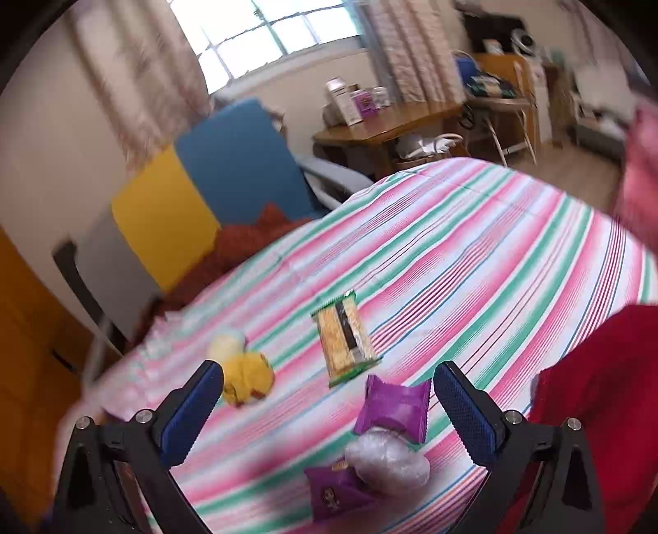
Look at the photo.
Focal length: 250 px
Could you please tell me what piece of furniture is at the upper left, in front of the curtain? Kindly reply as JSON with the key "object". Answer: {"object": "chair"}
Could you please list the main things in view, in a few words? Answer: Striped cloth, wrapped snacks, chair, desk, window, curtains
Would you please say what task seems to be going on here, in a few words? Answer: Picking up small items
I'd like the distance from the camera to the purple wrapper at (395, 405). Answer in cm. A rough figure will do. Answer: 18
